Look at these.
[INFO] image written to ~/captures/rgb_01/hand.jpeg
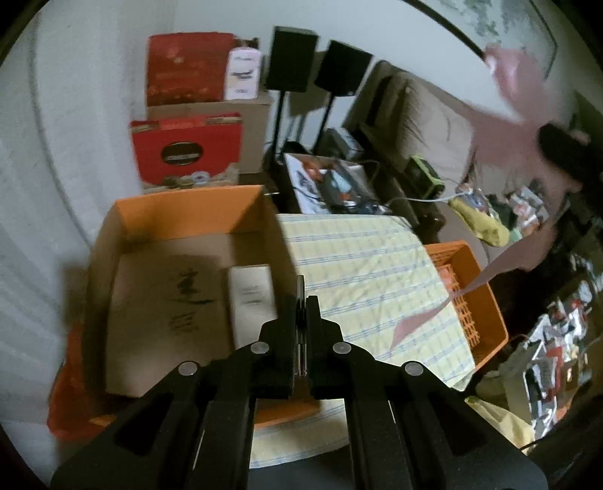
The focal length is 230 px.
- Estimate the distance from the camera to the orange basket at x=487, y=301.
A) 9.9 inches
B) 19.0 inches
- B
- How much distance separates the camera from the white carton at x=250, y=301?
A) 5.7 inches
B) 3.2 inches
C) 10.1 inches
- C
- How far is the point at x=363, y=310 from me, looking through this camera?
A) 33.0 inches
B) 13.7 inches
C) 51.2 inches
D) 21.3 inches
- B
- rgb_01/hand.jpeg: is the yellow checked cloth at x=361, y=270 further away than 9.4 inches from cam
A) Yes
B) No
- A
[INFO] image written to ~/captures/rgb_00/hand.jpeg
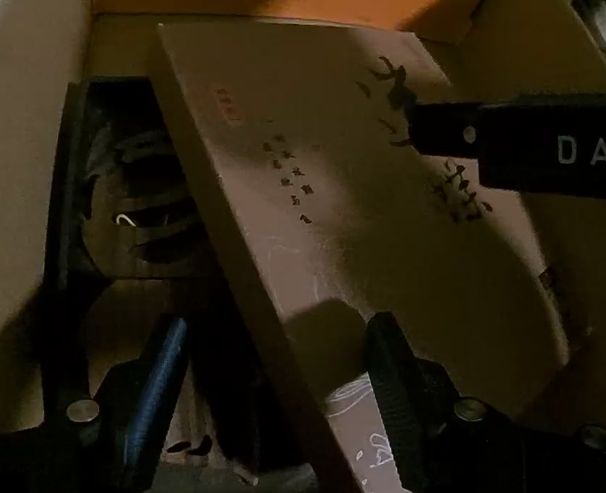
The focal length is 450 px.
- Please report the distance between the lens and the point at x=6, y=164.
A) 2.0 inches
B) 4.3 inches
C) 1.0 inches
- B
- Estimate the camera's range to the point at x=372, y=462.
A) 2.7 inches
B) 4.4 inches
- B
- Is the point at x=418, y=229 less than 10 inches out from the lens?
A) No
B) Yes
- B
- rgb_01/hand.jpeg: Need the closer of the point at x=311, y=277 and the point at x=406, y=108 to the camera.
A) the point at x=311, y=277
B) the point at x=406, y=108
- A
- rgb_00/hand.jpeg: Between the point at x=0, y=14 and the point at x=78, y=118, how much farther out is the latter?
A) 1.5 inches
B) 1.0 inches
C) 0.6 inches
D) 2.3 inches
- D
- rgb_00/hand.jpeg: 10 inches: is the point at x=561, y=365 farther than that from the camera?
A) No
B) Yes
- A
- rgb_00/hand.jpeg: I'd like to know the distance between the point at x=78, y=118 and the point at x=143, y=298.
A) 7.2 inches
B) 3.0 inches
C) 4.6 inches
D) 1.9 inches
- B
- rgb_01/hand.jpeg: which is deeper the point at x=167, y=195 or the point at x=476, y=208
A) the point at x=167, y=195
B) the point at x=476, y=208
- B
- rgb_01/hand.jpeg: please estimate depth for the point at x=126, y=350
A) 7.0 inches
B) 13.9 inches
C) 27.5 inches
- A
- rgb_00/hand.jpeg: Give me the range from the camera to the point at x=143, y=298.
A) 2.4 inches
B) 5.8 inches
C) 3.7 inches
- B
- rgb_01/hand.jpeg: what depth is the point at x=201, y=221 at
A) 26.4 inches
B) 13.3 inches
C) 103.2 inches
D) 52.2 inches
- B
